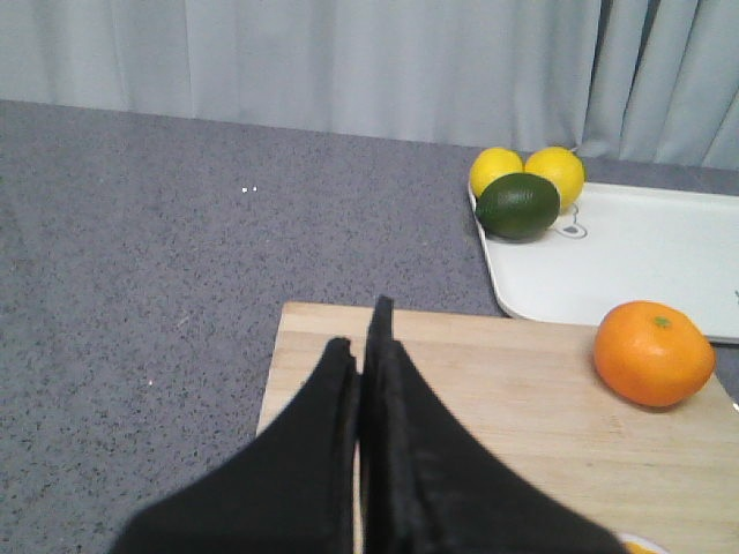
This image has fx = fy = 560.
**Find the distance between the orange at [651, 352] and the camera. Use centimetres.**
Looks like 37.8 cm.

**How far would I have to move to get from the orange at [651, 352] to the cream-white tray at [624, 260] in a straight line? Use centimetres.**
I get 21.4 cm.

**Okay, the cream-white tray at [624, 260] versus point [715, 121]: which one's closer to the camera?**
The cream-white tray at [624, 260] is closest.

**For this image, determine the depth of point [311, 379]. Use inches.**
It's about 4.1 in away.

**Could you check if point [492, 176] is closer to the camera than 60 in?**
Yes.

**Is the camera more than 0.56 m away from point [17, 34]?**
Yes.

